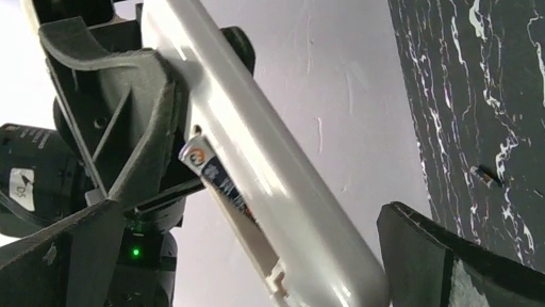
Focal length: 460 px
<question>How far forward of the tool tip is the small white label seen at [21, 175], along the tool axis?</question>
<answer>The small white label seen at [21, 175]: 8.6 cm.</answer>
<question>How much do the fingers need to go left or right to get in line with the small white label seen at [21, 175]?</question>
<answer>14.0 cm left, more or less.</answer>
